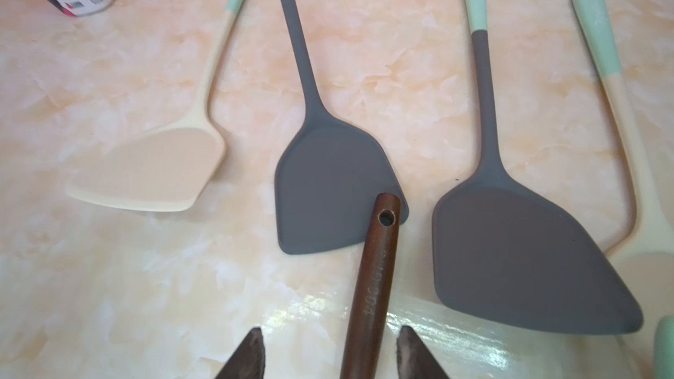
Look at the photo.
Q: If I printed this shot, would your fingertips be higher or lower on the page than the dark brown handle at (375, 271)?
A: Lower
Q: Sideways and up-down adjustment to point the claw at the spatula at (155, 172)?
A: Left: 4.6 inches, up: 0.5 inches
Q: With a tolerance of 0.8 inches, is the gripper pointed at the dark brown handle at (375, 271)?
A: No
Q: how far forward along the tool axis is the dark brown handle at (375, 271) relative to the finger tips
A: 2.4 inches
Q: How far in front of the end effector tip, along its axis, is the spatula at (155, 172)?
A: 4.2 inches
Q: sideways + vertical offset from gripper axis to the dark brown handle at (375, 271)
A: Right: 1.1 inches, down: 1.0 inches
